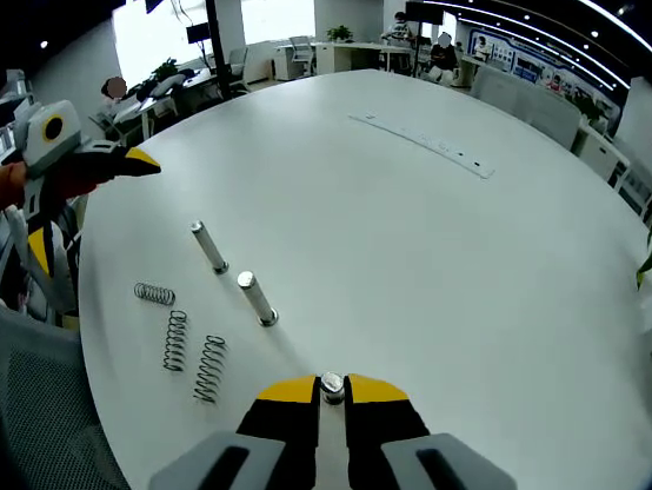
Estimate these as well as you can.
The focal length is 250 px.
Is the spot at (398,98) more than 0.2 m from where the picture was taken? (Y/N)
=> Y
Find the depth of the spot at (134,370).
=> That's 0.156 m.
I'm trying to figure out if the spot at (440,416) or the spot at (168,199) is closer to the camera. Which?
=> That would be the spot at (440,416).
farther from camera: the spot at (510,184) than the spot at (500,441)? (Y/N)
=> Y
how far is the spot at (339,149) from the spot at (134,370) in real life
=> roughly 0.393 m
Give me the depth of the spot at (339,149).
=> Looks like 0.370 m.
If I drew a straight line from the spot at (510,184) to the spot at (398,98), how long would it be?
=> ~0.415 m
